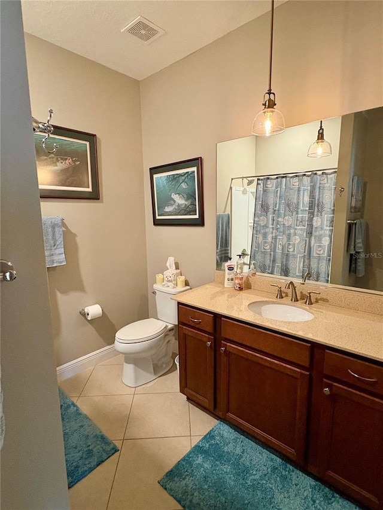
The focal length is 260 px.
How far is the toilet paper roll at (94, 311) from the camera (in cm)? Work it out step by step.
Endpoints: (84, 314), (102, 309)
Actual size: about 16.6 cm
Size in pixels = sqrt((102 - 84)^2 + (314 - 309)^2) = 19 px
Depth = focal length * actual size / size in pixels = 260 * 16.6 / 19 = 227.2 cm
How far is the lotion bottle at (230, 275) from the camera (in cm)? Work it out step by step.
Endpoints: (230, 260), (229, 288)
Actual size: about 21.9 cm
Size in pixels = sqrt((230 - 229)^2 + (288 - 260)^2) = 28 px
Depth = focal length * actual size / size in pixels = 260 * 21.9 / 28 = 203.4 cm
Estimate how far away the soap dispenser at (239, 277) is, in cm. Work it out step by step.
Endpoints: (238, 267), (238, 290)
Actual size: about 17.3 cm
Size in pixels = 290 - 267 = 23 px
Depth = focal length * actual size / size in pixels = 260 * 17.3 / 23 = 195.6 cm
